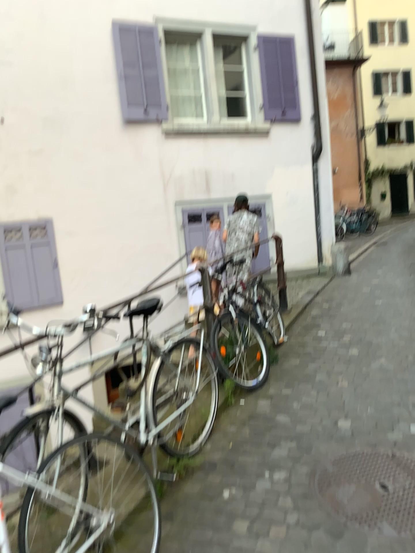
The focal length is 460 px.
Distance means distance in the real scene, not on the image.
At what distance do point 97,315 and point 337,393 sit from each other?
213 cm

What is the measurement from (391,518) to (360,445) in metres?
0.60

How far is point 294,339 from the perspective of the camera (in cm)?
475

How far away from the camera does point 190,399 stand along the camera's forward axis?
283 centimetres

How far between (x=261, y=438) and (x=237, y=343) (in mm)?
1102

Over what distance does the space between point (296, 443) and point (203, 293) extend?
4.36ft

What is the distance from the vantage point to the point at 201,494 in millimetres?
2369

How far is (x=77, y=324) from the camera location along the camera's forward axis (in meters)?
1.94

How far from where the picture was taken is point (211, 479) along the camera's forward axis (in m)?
2.49

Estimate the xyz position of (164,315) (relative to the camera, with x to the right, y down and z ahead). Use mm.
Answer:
(-258, 238, 2688)

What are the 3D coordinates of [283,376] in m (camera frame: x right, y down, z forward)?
(0.63, 0.85, 3.86)

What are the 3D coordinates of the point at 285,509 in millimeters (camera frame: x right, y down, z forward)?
(370, 1130, 2205)

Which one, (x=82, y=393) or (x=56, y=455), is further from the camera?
(x=82, y=393)

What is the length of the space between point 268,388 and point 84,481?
1.91 meters

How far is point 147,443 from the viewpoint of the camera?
95.2 inches

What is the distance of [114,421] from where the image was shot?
7.07 ft

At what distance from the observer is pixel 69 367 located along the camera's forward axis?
2.03 metres

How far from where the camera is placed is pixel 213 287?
12.1ft

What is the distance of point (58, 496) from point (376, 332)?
144 inches
